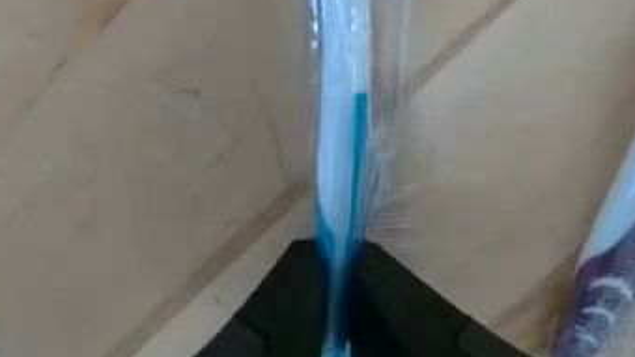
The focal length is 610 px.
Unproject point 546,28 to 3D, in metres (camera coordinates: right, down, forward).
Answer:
(0.030, -0.020, 0.082)

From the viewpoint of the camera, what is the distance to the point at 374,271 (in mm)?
90

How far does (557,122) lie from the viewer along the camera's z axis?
0.283 ft

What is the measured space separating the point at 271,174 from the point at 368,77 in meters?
0.019

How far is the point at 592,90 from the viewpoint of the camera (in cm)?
8.5

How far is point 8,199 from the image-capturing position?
8.3cm

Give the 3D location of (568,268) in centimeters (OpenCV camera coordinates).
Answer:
(3.7, 1.3, 9.3)

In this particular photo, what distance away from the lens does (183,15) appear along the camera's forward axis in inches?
3.07

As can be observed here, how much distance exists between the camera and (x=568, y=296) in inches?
3.67

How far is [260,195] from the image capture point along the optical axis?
86 millimetres

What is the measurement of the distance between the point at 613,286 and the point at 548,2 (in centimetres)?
4.2

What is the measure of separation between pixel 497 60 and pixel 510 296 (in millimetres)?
35

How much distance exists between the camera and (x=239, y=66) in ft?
0.264

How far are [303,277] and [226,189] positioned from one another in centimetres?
1.6

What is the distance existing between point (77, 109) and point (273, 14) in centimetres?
2.9

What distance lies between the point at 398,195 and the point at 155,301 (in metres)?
0.039

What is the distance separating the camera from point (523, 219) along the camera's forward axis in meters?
0.090

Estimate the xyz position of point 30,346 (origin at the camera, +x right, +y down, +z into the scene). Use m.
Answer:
(-0.043, 0.025, 0.090)
